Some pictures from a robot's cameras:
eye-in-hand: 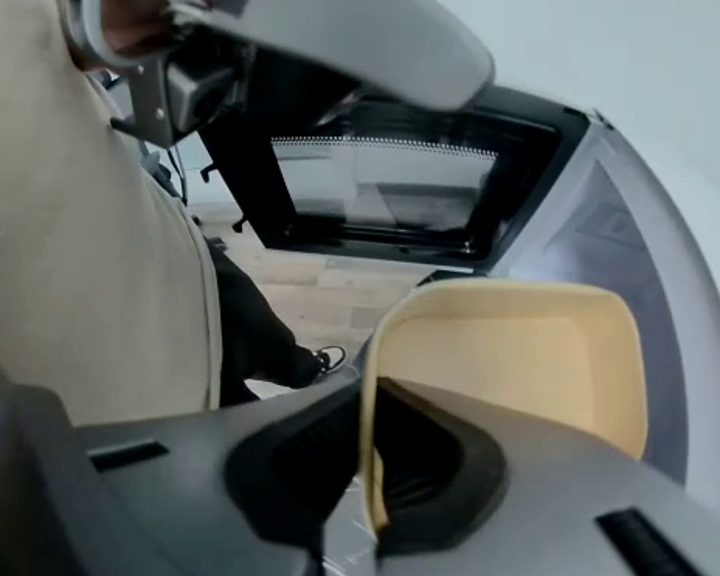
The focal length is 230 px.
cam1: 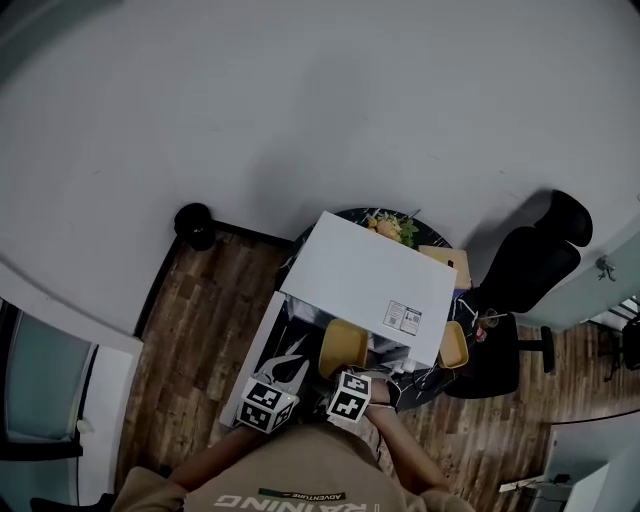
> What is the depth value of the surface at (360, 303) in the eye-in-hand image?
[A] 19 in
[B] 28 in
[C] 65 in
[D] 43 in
D
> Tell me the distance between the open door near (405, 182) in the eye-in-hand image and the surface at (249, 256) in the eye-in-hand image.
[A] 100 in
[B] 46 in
B
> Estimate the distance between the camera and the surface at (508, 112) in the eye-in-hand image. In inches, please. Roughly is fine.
5 in
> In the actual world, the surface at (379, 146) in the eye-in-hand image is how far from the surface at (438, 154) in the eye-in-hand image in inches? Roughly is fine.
2 in
